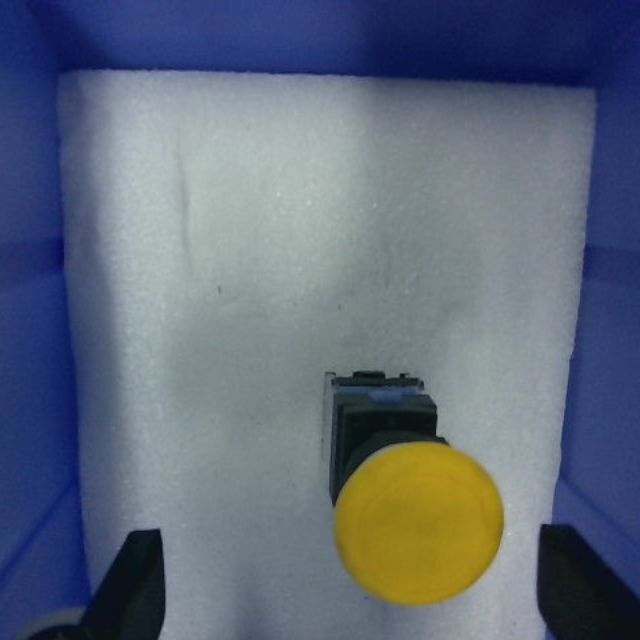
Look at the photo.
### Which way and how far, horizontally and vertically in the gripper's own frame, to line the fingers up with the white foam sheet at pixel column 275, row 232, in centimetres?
left by 2 and up by 8

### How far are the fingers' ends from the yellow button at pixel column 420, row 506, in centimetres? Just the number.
3

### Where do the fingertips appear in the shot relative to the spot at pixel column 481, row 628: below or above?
above

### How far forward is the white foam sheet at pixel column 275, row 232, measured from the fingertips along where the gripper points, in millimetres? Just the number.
50

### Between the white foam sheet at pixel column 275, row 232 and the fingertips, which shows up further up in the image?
the white foam sheet at pixel column 275, row 232

